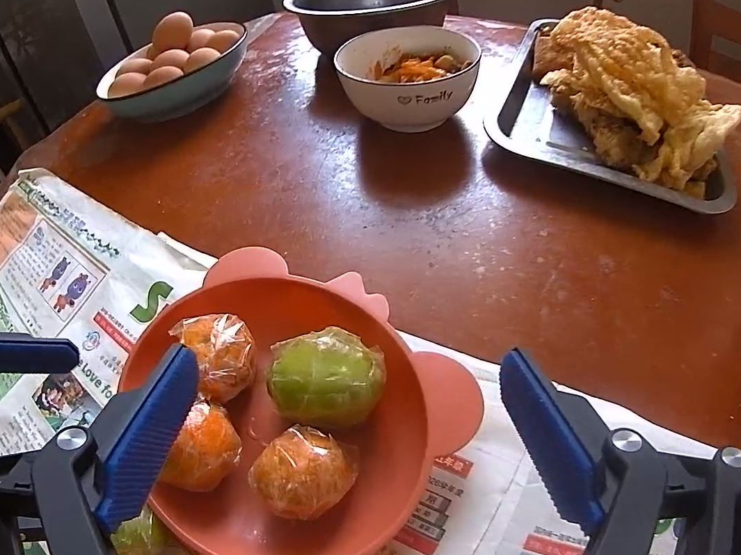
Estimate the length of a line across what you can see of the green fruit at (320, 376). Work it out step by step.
Physical span ≈ 4.7 cm
Edge pixels: (270, 368), (383, 386)
Span in pixels = sqrt((383 - 270)^2 + (386 - 368)^2) = 114 px
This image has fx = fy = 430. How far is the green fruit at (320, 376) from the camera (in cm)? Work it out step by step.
Depth = focal length * physical span / span in pixels = 430 * 4.7 / 114 = 17.7 cm
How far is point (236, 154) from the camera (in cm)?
34.7
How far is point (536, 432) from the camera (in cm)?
8.9
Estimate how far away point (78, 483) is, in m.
0.06
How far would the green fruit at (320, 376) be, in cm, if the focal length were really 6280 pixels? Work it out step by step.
Depth = focal length * physical span / span in pixels = 6280 * 4.7 / 114 = 258.9 cm
